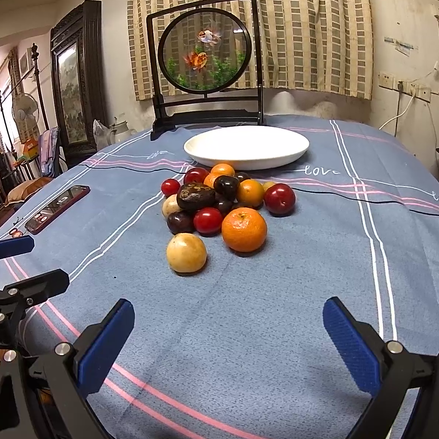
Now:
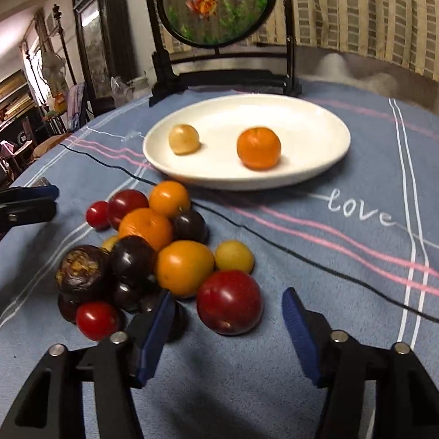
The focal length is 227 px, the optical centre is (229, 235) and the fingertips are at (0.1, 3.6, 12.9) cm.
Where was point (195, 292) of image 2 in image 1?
[259, 204]
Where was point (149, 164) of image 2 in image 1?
[192, 163]
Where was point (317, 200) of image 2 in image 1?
[298, 171]
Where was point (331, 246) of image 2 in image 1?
[312, 184]
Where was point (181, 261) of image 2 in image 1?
[251, 187]
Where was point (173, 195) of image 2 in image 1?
[226, 169]
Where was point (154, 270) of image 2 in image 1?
[237, 195]
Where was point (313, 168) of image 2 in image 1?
[293, 155]
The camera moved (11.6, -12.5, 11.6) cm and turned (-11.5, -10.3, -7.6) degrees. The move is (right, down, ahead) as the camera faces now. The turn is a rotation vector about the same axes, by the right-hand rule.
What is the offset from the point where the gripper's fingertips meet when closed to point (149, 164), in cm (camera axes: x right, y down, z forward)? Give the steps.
Same point in image 1: (192, 163)
Lens distortion: small
Without the rotation = (192, 163) rotated by (11.5, 10.3, 7.6) degrees = (245, 108)
Parallax in x = 245 − 149 = 96 px
Pixels from centre = 245 − 229 = 16 px
Depth = (focal length × move right − pixels from centre × move ahead) / parallax = (227 × 11.6 − 16 × 11.6) / 96 = (2633.2 − 185.6) / 96 = 2447.6 / 96 = 25.5 cm
Right of the camera ≈ -9.7 cm
Down from the camera ≈ -8.6 cm
Offset = (right, down, depth) − fingertips = (-9.7, -8.6, 25.5) − (0.1, 3.6, 12.9) = (-9.8, -12.2, 12.6) cm
Would the fingertips close on that exact spot? no
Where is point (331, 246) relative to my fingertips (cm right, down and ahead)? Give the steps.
Same point in image 1: (312, 184)
Lens distortion: small
Without the rotation = (312, 184) rotated by (11.5, 10.3, 7.6) degrees = (381, 142)
Parallax in y = 142 − 246 = -104 px
Pixels from centre = 142 − 235 = -93 px
Depth = (focal length × move down − pixels from centre × move ahead) / parallax = (227 × (-12.5) − (-93) × 11.6) / (-104) = (-2837.5 − (-1078.8)) / (-104) = -1758.7 / (-104) = 16.9 cm
Right of the camera ≈ 8.2 cm
Down from the camera ≈ 0.9 cm
Offset = (right, down, depth) − fingertips = (8.2, 0.9, 16.9) − (0.1, 3.6, 12.9) = (8.1, -2.7, 4.0) cm
Would the fingertips close on that exact spot? no
